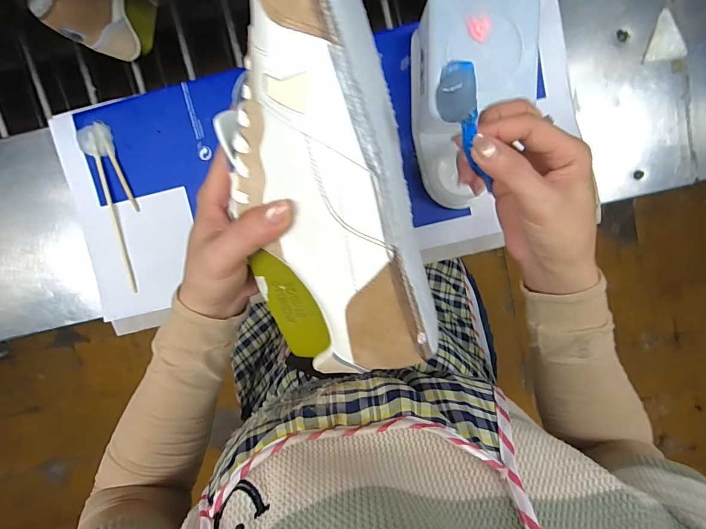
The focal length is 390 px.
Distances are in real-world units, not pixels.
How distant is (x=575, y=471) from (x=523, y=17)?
0.34 meters

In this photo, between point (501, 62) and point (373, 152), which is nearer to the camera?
point (373, 152)

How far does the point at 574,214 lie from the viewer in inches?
9.60

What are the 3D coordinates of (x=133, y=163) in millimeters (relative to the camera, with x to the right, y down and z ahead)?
(-262, -120, 464)

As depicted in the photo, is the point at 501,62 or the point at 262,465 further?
the point at 501,62

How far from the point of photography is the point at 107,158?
45.8 centimetres

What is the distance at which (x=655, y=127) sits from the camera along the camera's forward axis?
0.44 metres

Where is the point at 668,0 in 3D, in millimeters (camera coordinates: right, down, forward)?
(347, -291, 428)

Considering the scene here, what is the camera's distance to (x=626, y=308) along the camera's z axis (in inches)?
49.43

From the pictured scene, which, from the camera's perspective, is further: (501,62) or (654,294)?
(654,294)

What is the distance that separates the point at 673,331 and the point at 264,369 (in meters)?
1.42

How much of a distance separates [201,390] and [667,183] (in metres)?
0.55

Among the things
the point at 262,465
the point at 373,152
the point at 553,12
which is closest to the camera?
the point at 373,152

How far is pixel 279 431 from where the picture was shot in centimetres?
23.9

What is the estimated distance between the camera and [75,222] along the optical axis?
0.48 meters

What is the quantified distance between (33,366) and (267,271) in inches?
61.62

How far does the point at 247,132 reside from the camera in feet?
0.70

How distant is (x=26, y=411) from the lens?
1432 millimetres

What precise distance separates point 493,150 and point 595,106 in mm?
302

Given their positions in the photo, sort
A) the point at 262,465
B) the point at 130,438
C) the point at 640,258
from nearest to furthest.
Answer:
the point at 262,465, the point at 130,438, the point at 640,258

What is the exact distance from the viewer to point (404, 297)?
0.23m

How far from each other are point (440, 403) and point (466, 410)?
0.02 metres

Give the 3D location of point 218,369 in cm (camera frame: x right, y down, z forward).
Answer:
(-11.0, 8.5, 31.6)
